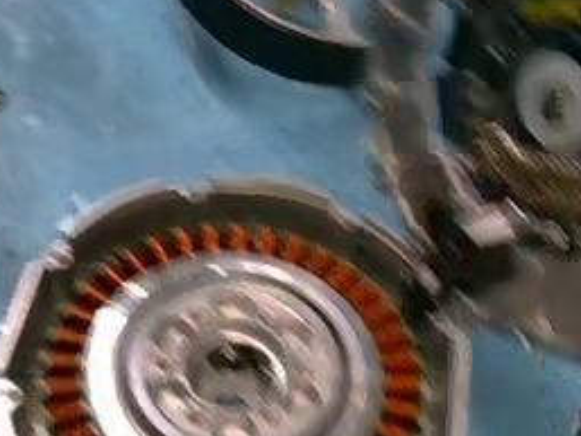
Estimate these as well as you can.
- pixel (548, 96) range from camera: 18.0 cm.
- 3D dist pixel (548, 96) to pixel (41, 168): 13.6 cm.
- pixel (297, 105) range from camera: 27.5 cm.
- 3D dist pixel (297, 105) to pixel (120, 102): 5.2 cm.
